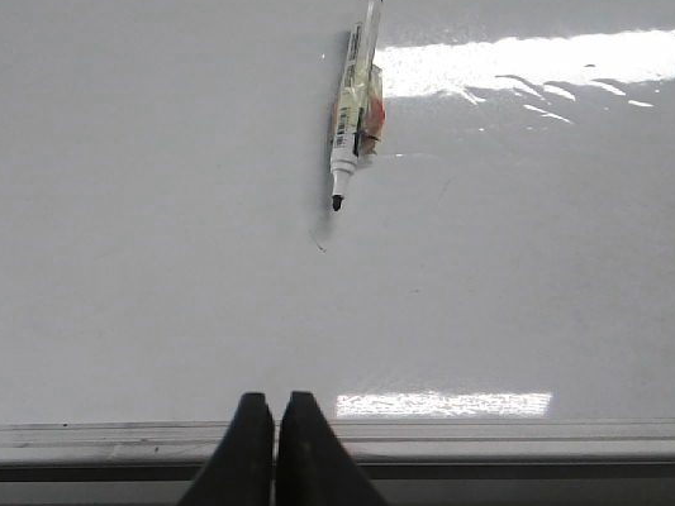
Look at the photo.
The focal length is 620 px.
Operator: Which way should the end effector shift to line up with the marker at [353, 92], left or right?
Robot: The marker at [353, 92]? right.
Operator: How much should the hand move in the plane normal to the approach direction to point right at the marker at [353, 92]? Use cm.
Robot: Go 4.6 cm to the right and 3.8 cm up.
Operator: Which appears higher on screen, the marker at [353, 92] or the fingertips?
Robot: The marker at [353, 92] is higher in the image.
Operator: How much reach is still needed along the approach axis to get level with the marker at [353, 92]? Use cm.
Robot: Around 25.2 cm to go.
